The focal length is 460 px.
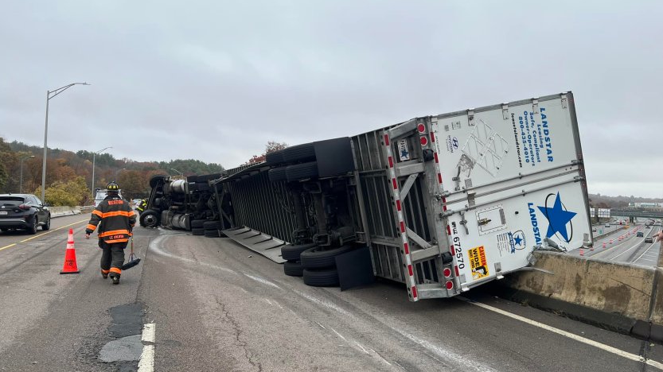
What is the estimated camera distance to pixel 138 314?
6.14 meters

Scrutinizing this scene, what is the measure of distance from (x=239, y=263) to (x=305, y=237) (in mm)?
2185

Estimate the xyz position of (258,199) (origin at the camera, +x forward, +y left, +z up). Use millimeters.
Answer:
(15040, 2385, -455)

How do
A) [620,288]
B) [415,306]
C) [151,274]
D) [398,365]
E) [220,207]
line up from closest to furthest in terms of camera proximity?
[398,365], [620,288], [415,306], [151,274], [220,207]

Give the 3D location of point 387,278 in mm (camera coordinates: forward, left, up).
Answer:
(7739, -934, -1555)

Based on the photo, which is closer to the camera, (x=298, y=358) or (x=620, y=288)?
(x=298, y=358)

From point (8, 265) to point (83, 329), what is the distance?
249 inches

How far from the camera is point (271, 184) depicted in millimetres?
13572

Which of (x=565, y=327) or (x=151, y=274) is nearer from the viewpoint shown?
(x=565, y=327)

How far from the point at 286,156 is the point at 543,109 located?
4352 mm

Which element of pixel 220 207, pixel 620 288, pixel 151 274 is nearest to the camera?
pixel 620 288

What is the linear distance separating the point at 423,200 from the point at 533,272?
193cm

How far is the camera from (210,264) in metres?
10.8

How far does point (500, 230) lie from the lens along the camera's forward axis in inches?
261

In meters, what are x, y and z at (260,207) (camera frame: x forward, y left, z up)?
(14.88, 2.28, -0.68)

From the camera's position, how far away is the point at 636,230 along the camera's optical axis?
1249 inches

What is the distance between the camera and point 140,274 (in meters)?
9.26

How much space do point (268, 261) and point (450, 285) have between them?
250 inches

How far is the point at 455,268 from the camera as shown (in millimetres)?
6153

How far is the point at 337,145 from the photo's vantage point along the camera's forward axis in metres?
7.93

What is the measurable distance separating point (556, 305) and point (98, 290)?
7.02 m

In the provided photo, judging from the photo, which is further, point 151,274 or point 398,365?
point 151,274

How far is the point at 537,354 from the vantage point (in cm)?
457
